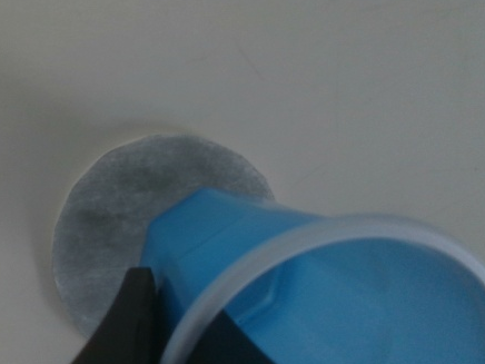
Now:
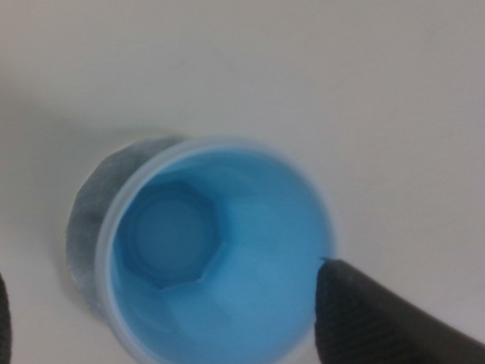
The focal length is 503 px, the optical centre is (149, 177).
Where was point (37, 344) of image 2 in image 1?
[7, 354]
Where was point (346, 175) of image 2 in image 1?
[366, 200]
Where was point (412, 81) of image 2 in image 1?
[445, 107]
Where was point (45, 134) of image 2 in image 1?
[43, 116]
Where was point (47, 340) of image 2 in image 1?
[19, 350]
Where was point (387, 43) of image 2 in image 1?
[425, 63]
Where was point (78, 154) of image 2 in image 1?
[78, 143]
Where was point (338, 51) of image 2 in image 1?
[373, 65]
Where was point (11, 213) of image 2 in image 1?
out of view
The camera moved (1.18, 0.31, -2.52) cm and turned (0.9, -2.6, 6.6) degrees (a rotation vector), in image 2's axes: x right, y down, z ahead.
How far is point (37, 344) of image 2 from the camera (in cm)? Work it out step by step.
Same point in image 1: (7, 354)
Lens distortion: small
Corrected for the turn = (7, 354) rotated by (-0.9, 2.6, -6.6) degrees = (52, 375)
Disparity in y = 375 − 344 = 31 px
Pixels from centre = 375 − 177 = 198 px
Depth = (focal length × move down − pixels from centre × move ahead) / disparity = (503 × 0.31 − 198 × (-2.52)) / 31 = (155.93 − (-498.96)) / 31 = 654.89 / 31 = 21.1 cm
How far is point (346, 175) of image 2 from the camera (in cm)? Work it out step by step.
Same point in image 1: (366, 200)
Lens distortion: small
Corrected for the turn = (366, 200) rotated by (-0.9, 2.6, -6.6) degrees = (395, 181)
Disparity in x = 395 − 346 = 49 px
Pixels from centre = 395 − 149 = 246 px
Depth = (focal length × move right − pixels from centre × move ahead) / disparity = (503 × 1.18 − 246 × (-2.52)) / 49 = (593.54 − (-619.92)) / 49 = 1213.46 / 49 = 24.8 cm
